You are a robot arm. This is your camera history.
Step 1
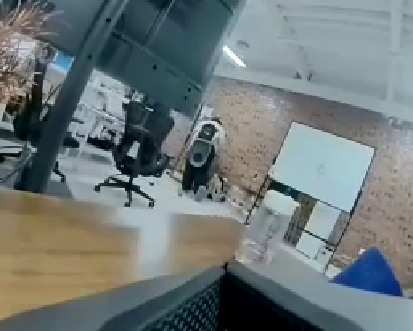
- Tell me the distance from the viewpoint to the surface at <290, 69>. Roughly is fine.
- 371 cm.
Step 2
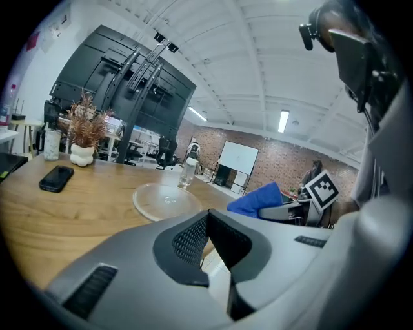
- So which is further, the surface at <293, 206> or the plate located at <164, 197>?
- The plate located at <164, 197>.
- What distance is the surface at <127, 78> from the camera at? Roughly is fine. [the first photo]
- 63 cm.
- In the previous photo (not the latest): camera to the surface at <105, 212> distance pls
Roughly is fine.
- 43 cm.
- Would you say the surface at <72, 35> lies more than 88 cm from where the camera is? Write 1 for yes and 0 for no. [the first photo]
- 0
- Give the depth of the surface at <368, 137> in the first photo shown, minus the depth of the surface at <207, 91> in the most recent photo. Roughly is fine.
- 78 cm.
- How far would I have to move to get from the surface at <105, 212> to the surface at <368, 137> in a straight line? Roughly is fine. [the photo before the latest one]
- 375 cm.
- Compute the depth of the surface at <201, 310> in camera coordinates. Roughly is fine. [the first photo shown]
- 9 cm.
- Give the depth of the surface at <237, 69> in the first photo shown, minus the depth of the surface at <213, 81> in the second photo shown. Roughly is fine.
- 228 cm.
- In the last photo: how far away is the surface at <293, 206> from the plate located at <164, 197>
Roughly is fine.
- 39 cm.
